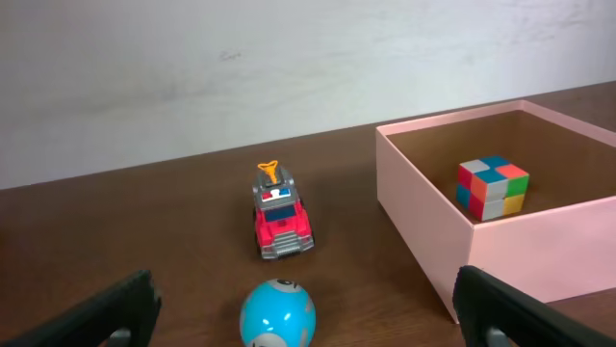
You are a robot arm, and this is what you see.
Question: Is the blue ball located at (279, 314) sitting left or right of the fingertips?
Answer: left

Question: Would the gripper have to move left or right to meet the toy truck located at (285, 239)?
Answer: left

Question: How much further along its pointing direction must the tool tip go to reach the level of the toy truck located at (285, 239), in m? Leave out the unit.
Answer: 0.193

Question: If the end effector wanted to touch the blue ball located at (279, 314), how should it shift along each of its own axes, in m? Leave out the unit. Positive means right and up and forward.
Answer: (-0.020, -0.119, 0.088)

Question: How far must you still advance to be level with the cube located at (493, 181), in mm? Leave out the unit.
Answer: 222

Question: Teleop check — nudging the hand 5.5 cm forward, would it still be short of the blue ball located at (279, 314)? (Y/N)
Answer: Y

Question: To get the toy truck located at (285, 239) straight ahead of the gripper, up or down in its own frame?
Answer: down

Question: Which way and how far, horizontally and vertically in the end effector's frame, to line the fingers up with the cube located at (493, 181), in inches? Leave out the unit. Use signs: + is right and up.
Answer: (7.7, -3.1)

